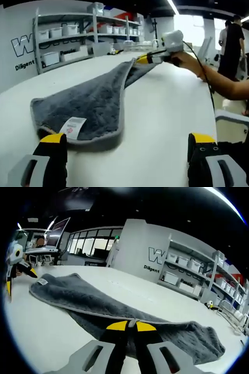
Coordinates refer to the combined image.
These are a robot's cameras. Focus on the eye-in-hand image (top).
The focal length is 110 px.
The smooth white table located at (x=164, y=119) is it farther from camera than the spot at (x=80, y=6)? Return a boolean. False
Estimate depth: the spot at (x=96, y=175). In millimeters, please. Around 94 mm
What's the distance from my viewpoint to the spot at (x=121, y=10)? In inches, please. Around 142.7 in
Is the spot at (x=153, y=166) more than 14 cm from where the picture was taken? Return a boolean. False
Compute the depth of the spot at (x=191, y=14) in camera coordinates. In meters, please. Around 3.543 m
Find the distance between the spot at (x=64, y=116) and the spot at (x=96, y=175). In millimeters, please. Around 141 mm
